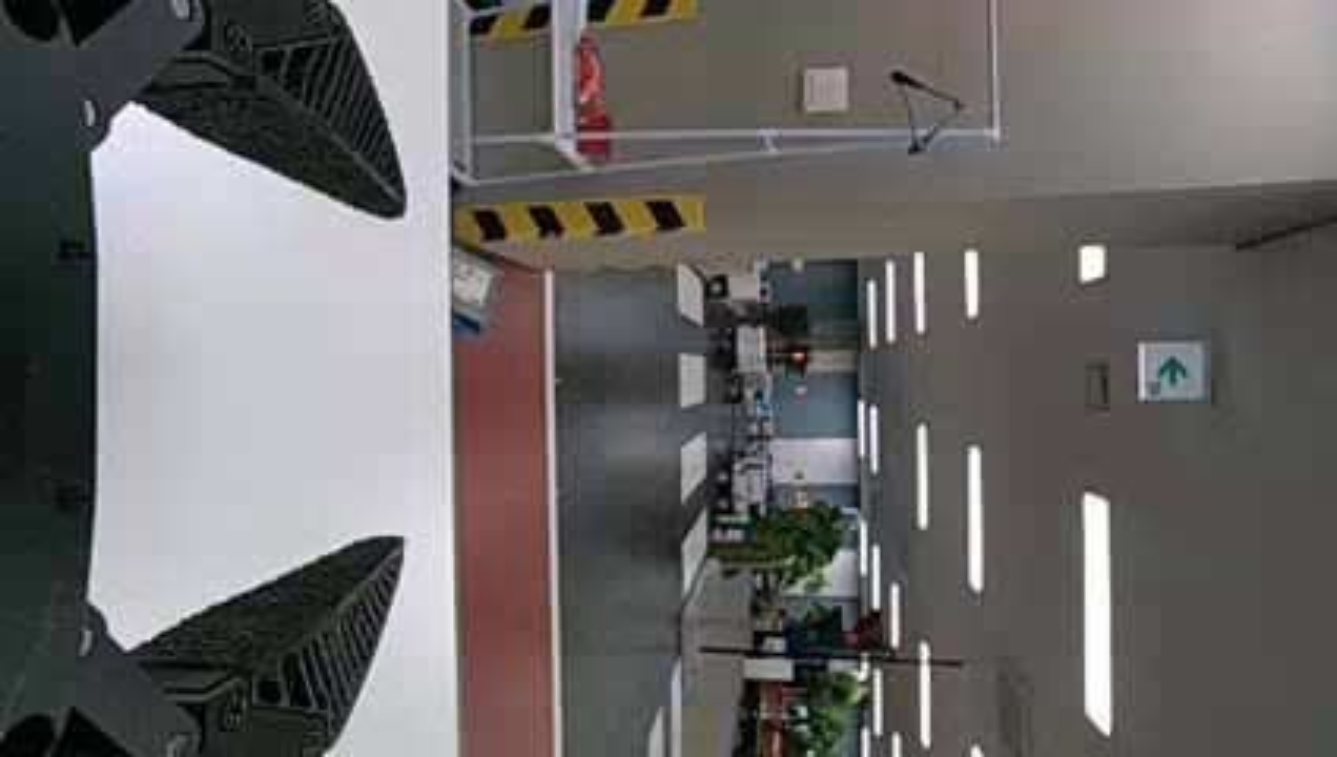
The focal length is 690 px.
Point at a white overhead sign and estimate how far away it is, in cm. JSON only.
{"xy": [1171, 361], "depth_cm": 262.8}
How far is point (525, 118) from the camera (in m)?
2.104
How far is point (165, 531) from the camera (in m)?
0.268
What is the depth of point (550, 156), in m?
2.072
